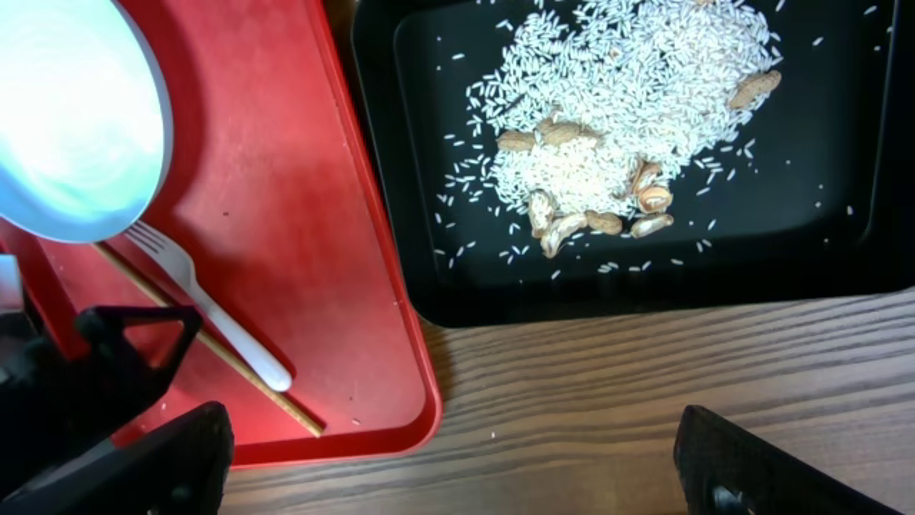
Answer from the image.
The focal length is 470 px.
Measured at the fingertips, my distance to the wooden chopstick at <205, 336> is 321 mm.
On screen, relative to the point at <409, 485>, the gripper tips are higher.
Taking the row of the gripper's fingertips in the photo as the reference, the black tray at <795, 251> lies above it.
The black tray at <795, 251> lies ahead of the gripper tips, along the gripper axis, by 170 mm.
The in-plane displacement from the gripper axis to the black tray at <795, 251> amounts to 194 mm to the right and 35 mm down.
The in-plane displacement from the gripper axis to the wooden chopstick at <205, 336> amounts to 191 mm to the left and 131 mm down.
